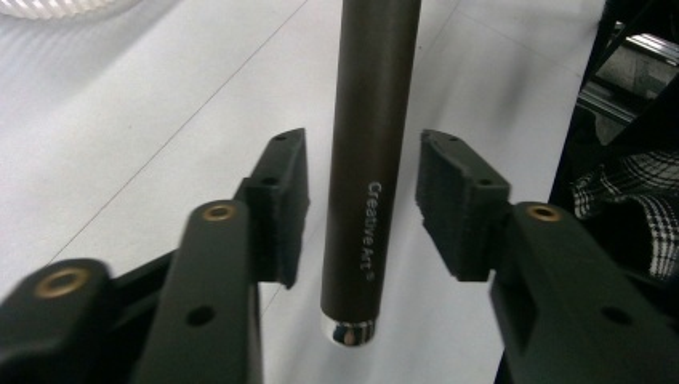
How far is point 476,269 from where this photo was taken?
0.297ft

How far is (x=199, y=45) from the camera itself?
0.215m

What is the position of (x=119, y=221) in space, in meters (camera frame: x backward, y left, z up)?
(-0.165, 0.105, -0.014)

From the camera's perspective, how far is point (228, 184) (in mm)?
181

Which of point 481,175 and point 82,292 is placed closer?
point 82,292

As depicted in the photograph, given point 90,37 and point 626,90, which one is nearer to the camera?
point 90,37

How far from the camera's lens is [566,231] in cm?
7.3

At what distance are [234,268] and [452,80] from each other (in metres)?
0.215

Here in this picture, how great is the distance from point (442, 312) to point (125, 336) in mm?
143

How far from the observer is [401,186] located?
19.5cm

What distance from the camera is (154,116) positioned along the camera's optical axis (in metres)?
0.191

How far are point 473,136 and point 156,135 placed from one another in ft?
0.607

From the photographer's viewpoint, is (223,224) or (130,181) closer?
(223,224)

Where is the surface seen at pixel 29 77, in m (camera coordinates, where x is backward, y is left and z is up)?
(-0.189, 0.169, 0.063)

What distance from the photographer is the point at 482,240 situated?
3.45 inches

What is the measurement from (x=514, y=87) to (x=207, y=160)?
0.681ft

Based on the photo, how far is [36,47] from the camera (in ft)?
0.645

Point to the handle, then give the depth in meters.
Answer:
(372, 120), 0.087 meters
